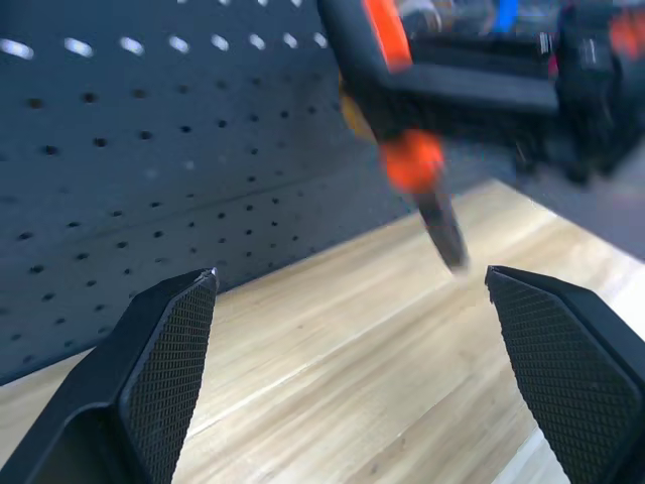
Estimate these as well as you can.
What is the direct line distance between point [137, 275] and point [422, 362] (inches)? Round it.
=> 9 in
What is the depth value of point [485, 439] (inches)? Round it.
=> 11 in
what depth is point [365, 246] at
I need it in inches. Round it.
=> 17 in
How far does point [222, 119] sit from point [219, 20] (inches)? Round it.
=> 2 in
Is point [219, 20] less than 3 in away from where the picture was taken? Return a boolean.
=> False
